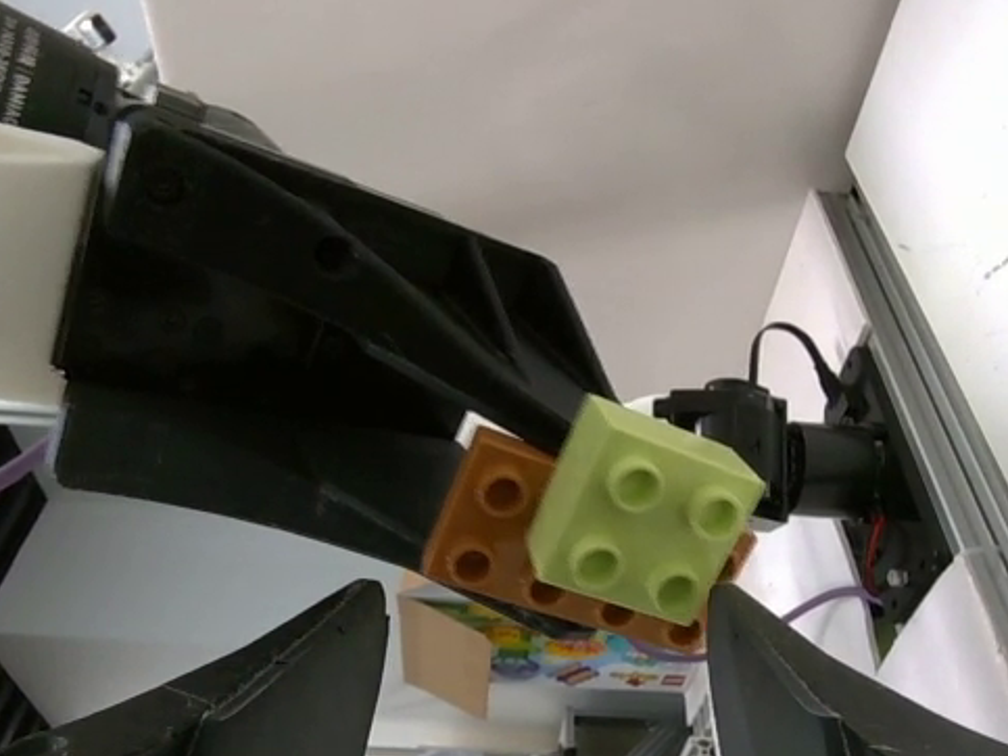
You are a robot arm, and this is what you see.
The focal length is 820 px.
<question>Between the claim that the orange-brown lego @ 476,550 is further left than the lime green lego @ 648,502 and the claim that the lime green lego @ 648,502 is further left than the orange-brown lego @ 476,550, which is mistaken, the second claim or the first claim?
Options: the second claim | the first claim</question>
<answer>the second claim</answer>
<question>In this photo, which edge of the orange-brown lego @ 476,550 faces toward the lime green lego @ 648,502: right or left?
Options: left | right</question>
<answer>right</answer>
